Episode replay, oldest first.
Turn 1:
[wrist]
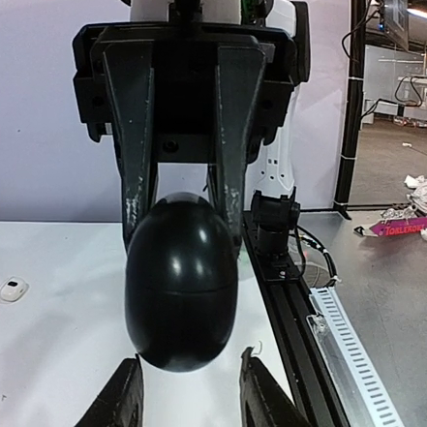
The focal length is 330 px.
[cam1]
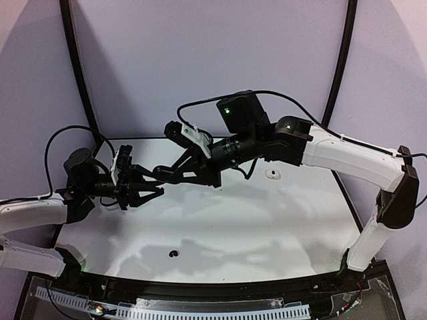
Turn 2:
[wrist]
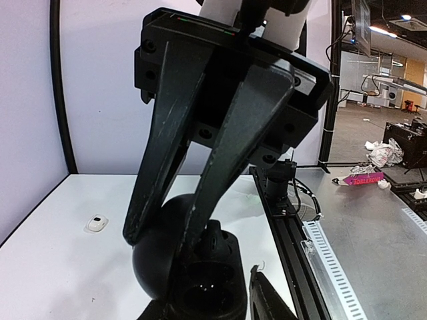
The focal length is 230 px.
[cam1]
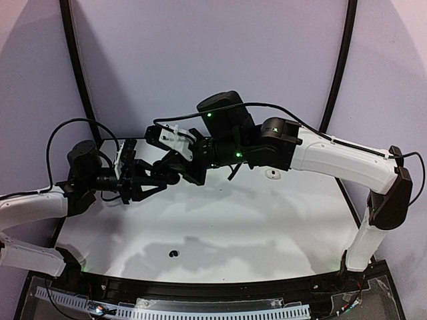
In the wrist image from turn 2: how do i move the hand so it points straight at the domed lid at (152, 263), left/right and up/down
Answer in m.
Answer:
0.020 meters left; 0.032 meters up.
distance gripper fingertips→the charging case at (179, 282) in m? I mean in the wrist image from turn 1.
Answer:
0.047 meters.
